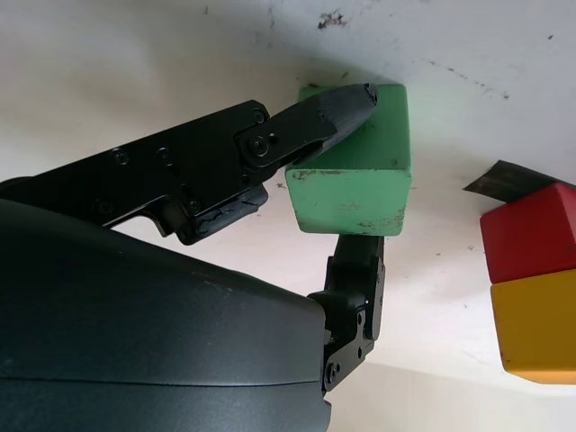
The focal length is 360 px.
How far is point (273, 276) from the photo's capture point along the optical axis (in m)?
0.368

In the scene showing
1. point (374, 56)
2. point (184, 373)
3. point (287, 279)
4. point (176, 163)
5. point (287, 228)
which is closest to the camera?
point (184, 373)

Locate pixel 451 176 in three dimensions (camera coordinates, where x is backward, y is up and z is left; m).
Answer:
(-0.195, 0.022, -0.086)

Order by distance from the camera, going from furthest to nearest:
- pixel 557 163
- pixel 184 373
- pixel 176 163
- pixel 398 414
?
pixel 398 414 > pixel 557 163 > pixel 176 163 > pixel 184 373

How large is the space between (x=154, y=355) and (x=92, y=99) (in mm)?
165

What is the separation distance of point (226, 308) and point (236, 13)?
11.0cm

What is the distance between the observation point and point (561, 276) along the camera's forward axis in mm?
168

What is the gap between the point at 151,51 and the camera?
14.7cm

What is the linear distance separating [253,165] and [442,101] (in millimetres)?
102

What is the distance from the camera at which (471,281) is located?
315mm

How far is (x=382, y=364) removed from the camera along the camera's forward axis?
753 millimetres

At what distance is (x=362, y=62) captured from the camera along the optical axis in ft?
0.460

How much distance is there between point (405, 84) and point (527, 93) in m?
0.049

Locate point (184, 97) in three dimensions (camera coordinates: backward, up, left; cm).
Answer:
(-16.8, 5.7, 5.3)

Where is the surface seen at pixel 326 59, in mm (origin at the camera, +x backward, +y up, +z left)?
(-141, 63, -12)

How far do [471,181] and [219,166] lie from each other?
6.26 inches

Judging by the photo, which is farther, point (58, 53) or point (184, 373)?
point (58, 53)

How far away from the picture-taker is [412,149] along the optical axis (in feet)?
0.593

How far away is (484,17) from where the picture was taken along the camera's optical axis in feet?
0.391

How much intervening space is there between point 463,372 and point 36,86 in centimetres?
81.9

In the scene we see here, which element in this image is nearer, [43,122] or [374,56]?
[374,56]

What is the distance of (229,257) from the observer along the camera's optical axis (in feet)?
1.112
